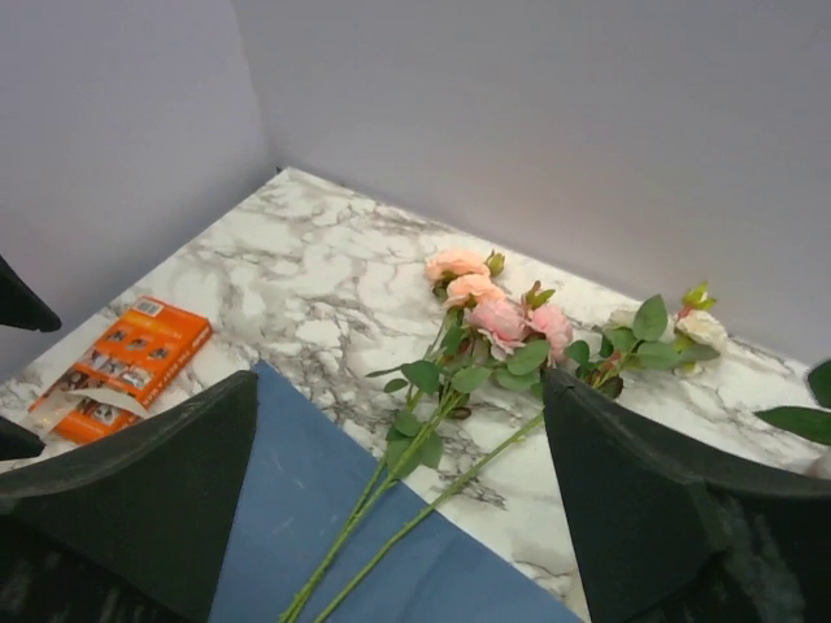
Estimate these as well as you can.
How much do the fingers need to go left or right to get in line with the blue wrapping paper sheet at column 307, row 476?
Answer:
10.3 cm left
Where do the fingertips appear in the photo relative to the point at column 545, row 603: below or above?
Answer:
above
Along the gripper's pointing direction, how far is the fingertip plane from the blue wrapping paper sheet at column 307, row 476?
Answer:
about 12.0 cm
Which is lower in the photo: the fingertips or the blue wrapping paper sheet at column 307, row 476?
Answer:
the blue wrapping paper sheet at column 307, row 476
